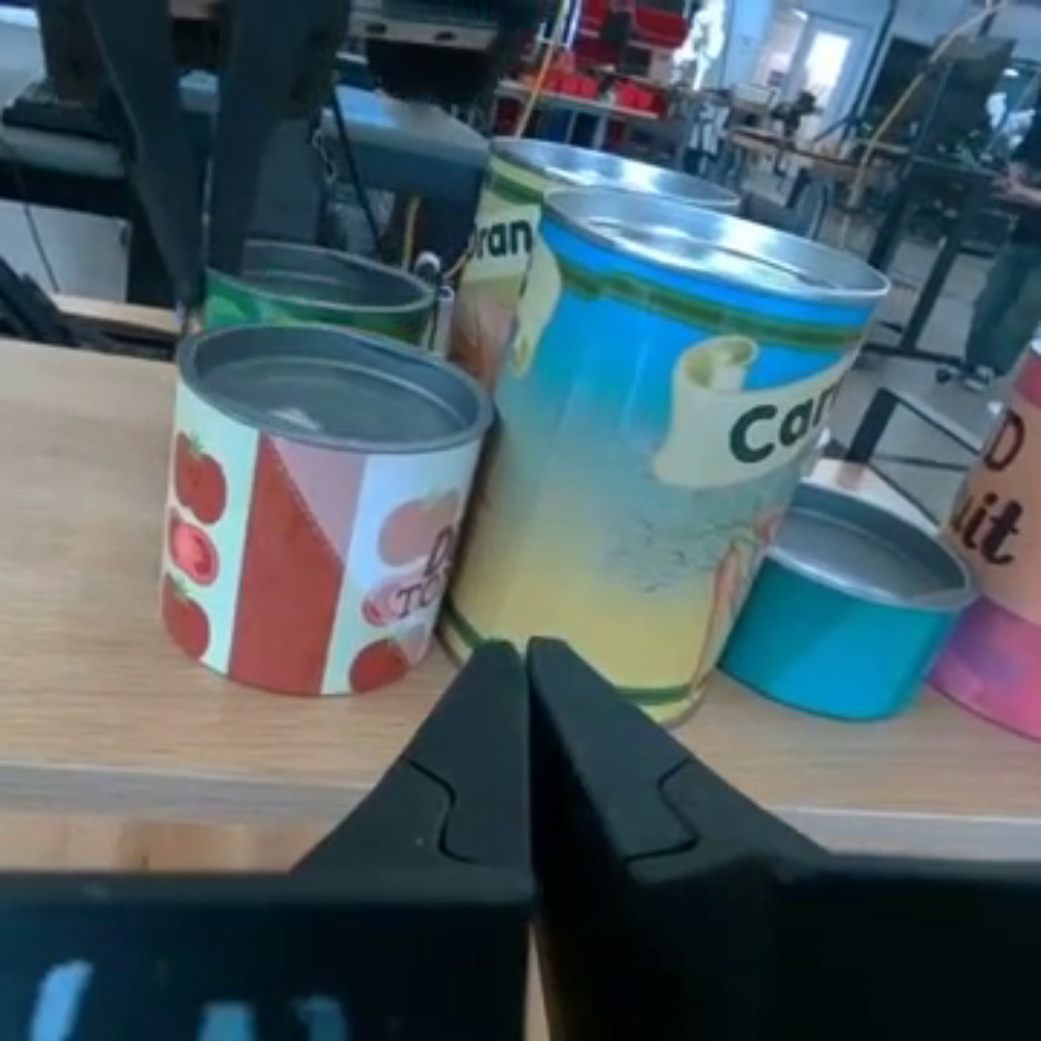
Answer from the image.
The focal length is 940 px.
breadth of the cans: 5.8 centimeters
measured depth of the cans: 17.5 centimeters
